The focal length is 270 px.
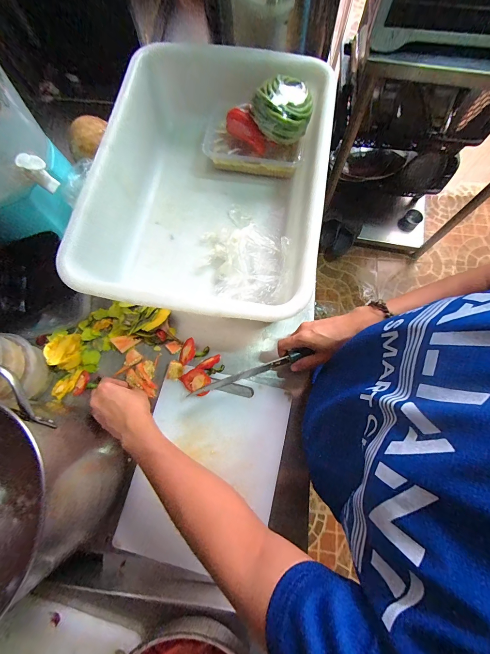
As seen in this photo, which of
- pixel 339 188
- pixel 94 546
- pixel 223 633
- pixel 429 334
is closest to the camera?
pixel 429 334

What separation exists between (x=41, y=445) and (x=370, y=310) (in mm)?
423

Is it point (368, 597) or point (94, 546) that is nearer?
point (368, 597)

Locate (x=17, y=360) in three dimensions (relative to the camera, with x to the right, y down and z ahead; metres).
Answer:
(-0.330, 0.049, 0.398)

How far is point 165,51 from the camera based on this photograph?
0.473m

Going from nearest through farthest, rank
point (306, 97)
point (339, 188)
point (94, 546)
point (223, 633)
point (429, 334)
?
point (429, 334)
point (223, 633)
point (94, 546)
point (306, 97)
point (339, 188)

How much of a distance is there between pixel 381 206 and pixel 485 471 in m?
1.513

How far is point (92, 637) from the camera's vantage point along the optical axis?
0.343m

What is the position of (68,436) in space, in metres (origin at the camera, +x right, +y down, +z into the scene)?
(-0.211, 0.131, 0.328)

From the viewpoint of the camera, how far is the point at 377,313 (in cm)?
38.0

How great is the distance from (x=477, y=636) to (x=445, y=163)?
151.4cm

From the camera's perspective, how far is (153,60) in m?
0.482

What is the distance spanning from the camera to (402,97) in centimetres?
96.6

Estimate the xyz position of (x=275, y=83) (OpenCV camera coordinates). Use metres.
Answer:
(0.051, -0.400, 0.451)

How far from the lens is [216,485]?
312 mm

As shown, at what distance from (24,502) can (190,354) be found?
0.914 ft

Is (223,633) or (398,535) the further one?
(223,633)

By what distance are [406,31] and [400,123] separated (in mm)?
538

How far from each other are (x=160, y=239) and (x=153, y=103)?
27.2cm

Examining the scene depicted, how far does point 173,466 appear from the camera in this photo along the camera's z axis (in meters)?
0.315

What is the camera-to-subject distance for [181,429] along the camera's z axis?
433 millimetres

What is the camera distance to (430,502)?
0.165m

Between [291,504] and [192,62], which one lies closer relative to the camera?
[291,504]
